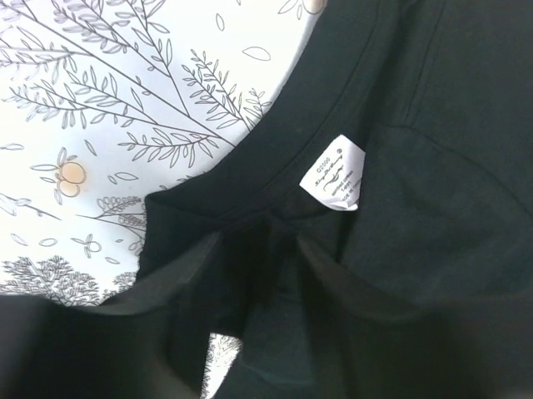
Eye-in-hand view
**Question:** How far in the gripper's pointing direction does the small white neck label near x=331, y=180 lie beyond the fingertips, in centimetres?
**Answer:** approximately 2.0 cm

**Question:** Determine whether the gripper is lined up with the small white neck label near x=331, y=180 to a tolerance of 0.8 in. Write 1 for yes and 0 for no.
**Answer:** 0

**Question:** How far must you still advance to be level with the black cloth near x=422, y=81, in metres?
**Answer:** approximately 0.046 m

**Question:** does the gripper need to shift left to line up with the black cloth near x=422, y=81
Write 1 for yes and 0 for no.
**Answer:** 0

